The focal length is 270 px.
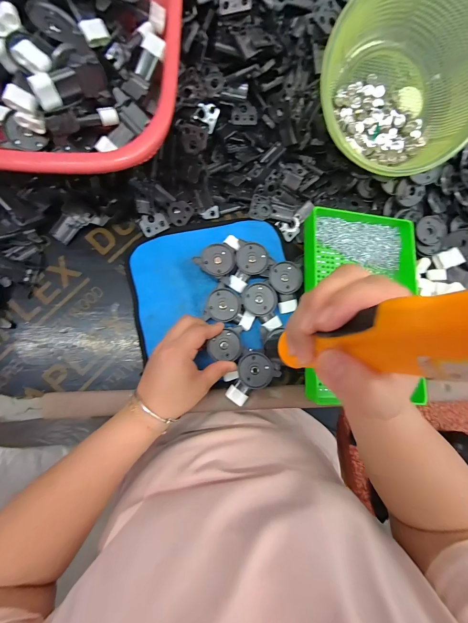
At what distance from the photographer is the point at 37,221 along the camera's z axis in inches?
13.11

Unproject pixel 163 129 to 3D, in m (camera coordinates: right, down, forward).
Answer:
(-0.063, -0.164, 0.240)

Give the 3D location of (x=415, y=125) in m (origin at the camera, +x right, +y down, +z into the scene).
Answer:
(0.239, -0.245, 0.352)

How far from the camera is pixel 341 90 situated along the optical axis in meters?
0.34

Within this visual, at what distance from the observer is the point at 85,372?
0.34 m

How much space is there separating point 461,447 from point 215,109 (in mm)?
822

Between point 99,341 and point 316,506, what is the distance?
0.30m

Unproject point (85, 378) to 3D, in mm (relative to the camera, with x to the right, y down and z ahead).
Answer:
(-187, 84, 338)

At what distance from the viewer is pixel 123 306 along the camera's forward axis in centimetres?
35.1

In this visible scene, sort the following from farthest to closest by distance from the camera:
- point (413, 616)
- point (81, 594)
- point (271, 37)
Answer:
1. point (271, 37)
2. point (81, 594)
3. point (413, 616)

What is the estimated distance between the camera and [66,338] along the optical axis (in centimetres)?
34.1

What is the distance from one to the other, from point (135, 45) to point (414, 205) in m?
0.41

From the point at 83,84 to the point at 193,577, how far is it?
1.397ft

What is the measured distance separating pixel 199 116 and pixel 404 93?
26.5 centimetres

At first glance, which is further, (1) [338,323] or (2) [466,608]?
(2) [466,608]

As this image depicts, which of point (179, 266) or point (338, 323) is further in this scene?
point (179, 266)

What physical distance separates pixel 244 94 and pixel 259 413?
423 mm

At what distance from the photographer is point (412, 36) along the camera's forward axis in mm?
324

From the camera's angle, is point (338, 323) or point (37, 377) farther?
point (37, 377)

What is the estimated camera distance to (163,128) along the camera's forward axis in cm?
24.0

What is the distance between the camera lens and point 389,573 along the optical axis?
0.20 metres

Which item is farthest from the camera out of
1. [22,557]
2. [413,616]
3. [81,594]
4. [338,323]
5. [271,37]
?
[271,37]

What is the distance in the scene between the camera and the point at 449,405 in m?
0.65
